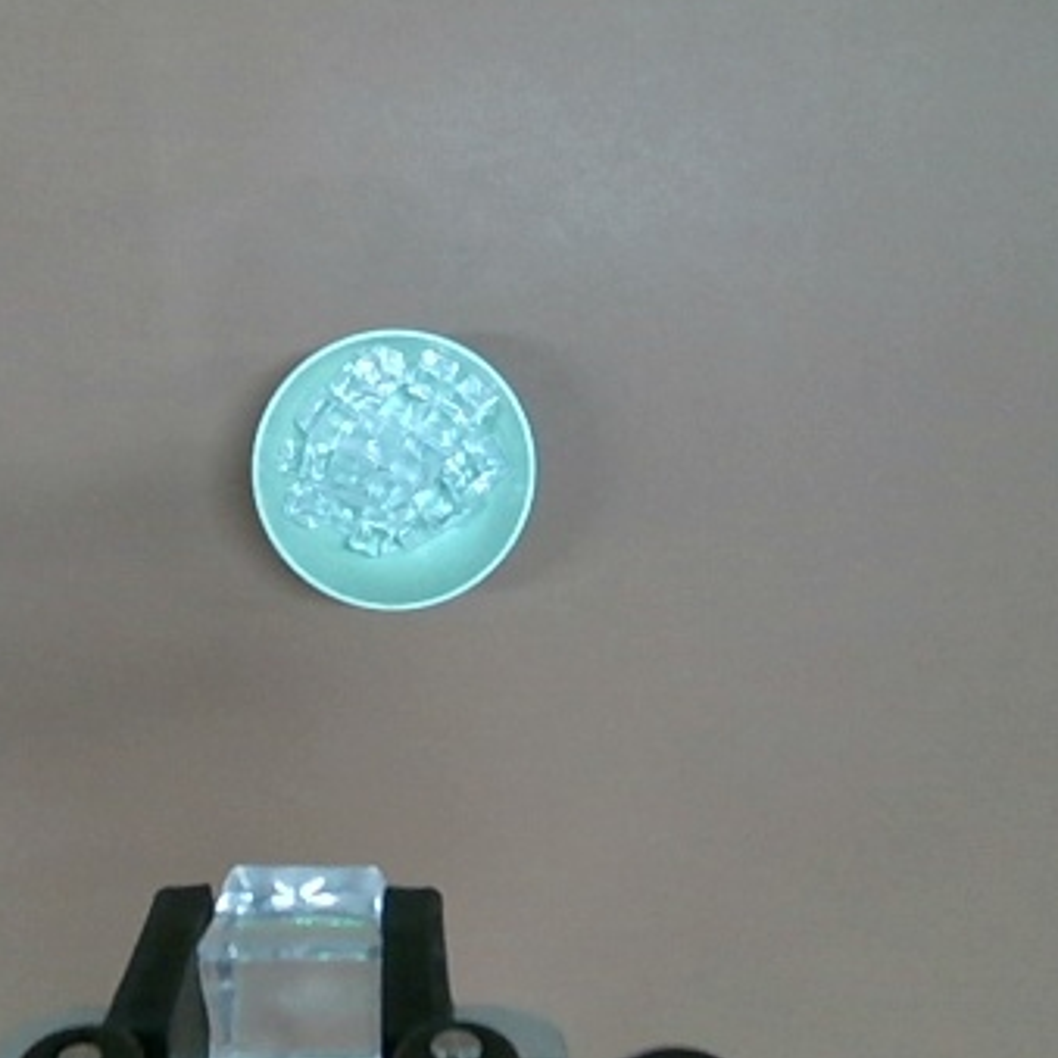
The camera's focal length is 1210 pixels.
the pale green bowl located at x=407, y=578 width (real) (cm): 13.6
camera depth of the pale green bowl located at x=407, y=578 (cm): 60.3
